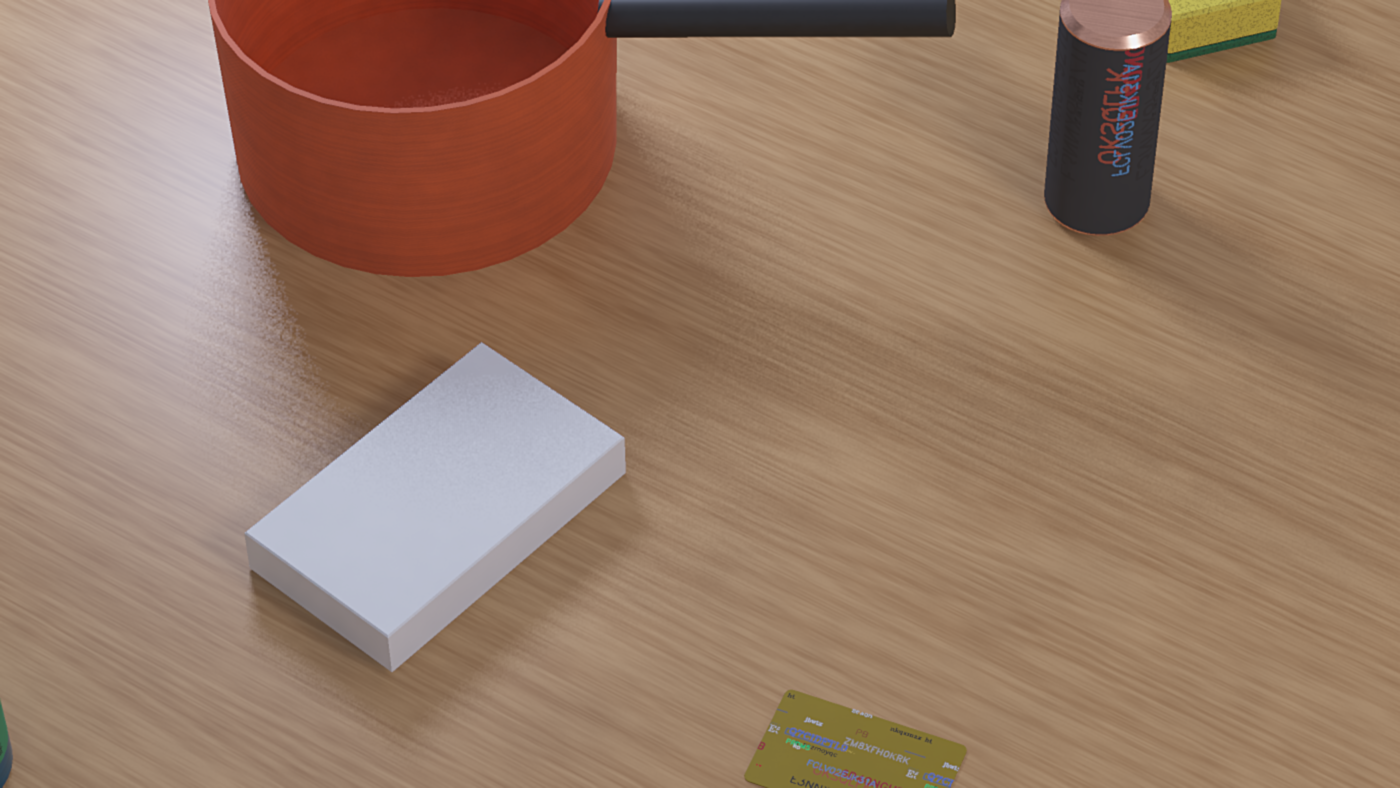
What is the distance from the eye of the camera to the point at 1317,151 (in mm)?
1902

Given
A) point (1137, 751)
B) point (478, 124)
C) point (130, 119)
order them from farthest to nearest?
point (130, 119)
point (478, 124)
point (1137, 751)

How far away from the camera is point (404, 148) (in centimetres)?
177.9

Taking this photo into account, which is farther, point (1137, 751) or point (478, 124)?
point (478, 124)

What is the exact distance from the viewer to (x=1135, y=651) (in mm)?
1691

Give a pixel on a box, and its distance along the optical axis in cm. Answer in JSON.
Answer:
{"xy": [435, 505], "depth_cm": 171.6}

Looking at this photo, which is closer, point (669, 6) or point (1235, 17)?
point (669, 6)

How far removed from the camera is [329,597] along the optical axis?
1684 mm

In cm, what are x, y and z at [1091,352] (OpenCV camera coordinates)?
(18.9, -2.0, 181.2)

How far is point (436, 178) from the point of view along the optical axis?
5.892ft

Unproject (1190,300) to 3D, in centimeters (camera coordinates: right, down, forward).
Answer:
(24.0, -4.6, 183.4)

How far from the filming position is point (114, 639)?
5.576 feet

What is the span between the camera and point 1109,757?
165.1 cm

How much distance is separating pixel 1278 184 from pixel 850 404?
0.864ft

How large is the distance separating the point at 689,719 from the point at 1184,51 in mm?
495

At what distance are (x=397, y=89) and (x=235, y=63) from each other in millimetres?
150

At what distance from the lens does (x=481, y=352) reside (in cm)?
177.9

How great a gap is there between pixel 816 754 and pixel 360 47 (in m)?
0.507
